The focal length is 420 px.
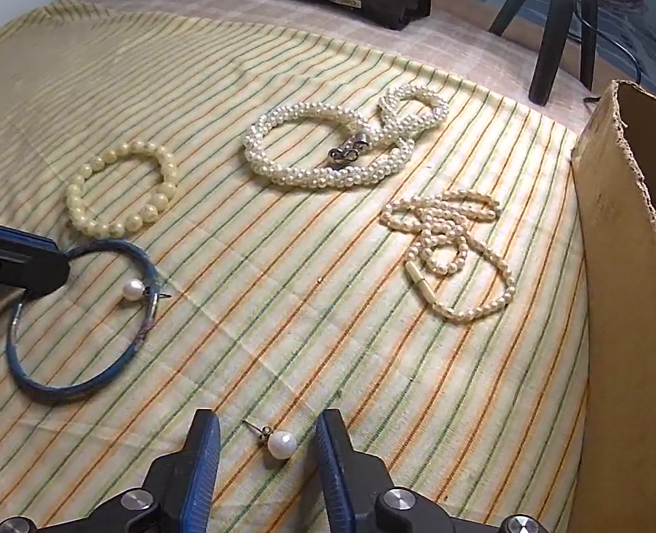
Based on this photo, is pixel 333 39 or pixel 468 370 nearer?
pixel 468 370

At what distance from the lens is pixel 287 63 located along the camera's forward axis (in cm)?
24.9

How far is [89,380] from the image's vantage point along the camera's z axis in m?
0.120

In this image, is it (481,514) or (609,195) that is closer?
(481,514)

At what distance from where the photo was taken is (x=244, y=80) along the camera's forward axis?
0.763 feet

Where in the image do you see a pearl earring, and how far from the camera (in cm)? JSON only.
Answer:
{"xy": [133, 288], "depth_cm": 14.2}

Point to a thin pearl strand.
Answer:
(450, 251)

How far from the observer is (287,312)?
14.4 cm

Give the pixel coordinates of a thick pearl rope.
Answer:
(336, 150)

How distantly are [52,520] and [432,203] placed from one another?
0.633ft

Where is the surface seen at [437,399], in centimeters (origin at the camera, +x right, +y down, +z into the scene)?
(3.7, 4.3, 12.9)

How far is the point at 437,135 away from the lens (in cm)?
21.4

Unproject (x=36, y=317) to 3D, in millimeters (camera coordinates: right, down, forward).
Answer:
(-114, 18, 134)

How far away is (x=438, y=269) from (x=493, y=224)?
0.147 ft

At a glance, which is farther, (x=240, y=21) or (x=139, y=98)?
(x=240, y=21)

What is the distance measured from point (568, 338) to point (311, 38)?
251mm

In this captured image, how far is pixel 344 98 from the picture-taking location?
22.6cm

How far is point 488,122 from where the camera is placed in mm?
227

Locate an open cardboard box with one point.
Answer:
(633, 338)

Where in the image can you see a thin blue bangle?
[73,389]

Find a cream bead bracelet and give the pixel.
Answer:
[120, 194]

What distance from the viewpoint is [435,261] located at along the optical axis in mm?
159

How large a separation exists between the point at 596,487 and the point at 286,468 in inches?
4.05
